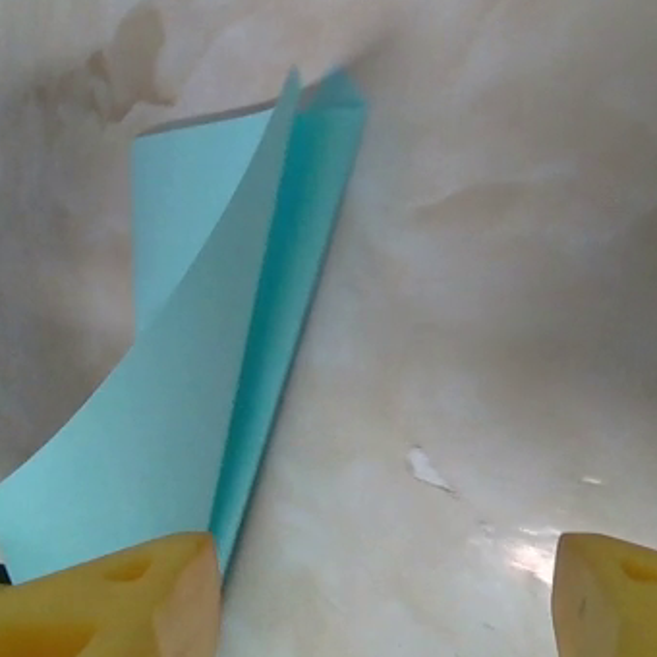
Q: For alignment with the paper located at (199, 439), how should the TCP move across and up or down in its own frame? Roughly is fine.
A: You'd move 1 inch left and 1 inch down.
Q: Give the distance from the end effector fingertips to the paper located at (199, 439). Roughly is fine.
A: About 3 inches straight-line.
